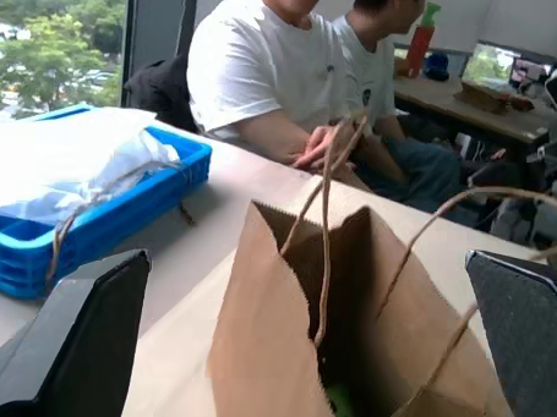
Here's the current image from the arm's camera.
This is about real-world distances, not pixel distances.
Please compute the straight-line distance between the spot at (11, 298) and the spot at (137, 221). Around 16.6 cm
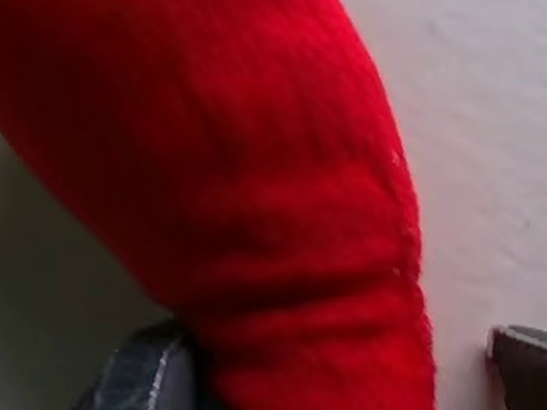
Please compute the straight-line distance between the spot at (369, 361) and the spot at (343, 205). Around 2.0 cm
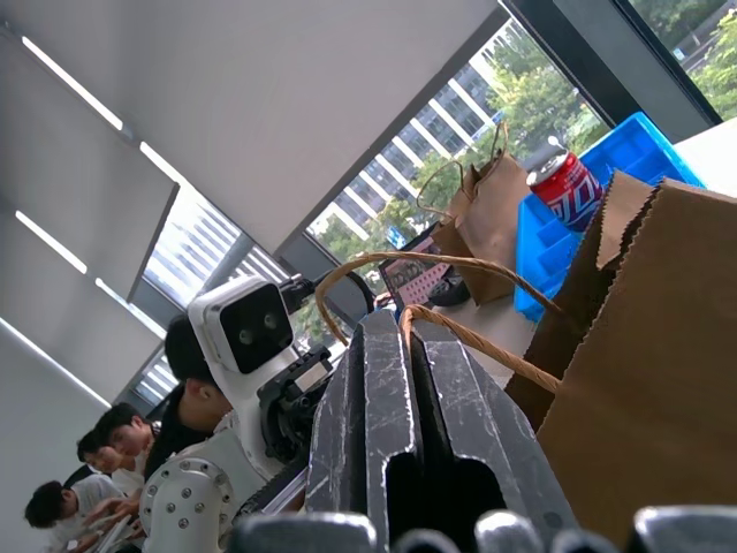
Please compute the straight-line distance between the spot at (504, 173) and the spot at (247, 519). Around 71.6 cm
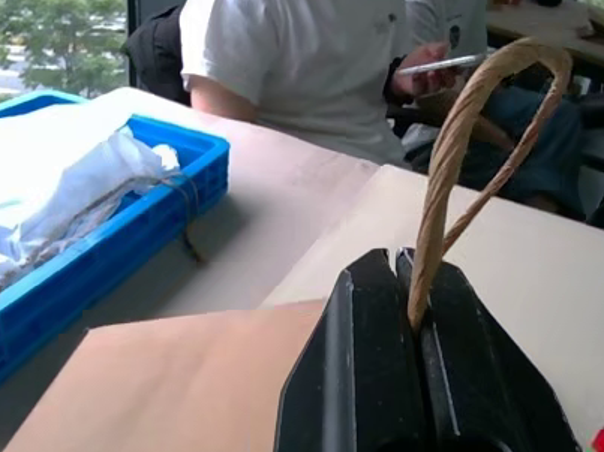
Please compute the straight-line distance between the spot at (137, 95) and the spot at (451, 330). Around 80.7 cm
